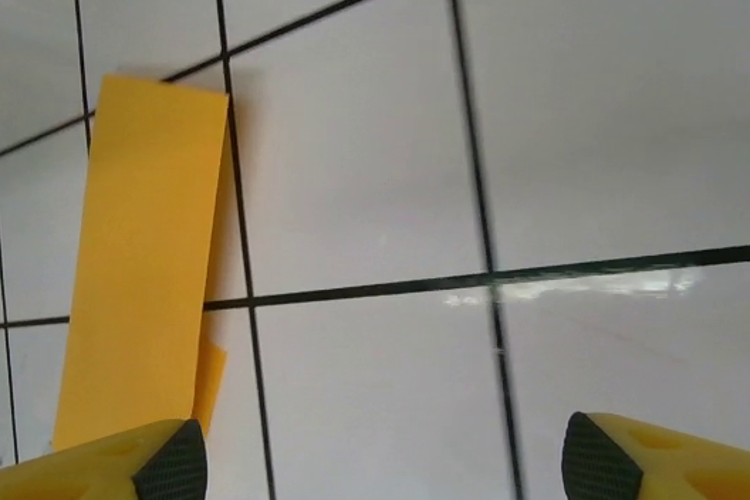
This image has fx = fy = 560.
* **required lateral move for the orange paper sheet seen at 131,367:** Left
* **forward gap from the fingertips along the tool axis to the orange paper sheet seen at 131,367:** 13 cm
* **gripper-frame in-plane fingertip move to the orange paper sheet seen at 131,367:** 11 cm to the left, then 9 cm down
